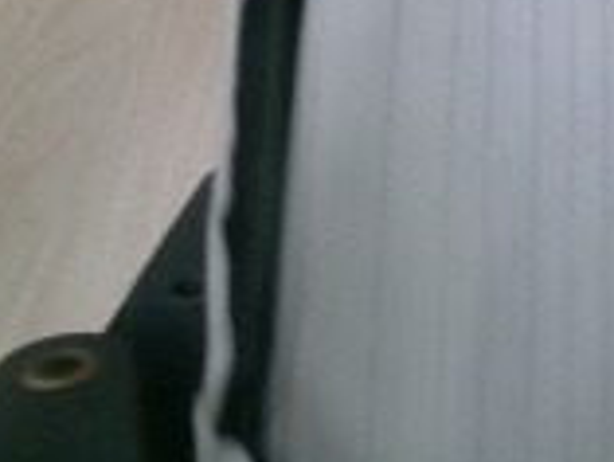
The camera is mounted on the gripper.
The page block seen at (592, 142) is how far from the camera? A rough figure will do. Write numbers in words.
=> Seven centimetres.
Could you work out the distance between the page block seen at (592, 142) and pixel (103, 107)? A rough figure will do. Write numbers in words.
=> Twenty-two centimetres.
Pixel (1, 72) from pixel (459, 448), distance? A rough figure will do. Write numbers in words.
=> Twenty-five centimetres.
please estimate depth for pixel (385, 428)
A rough figure will do. Write numbers in words.
=> Eight centimetres.
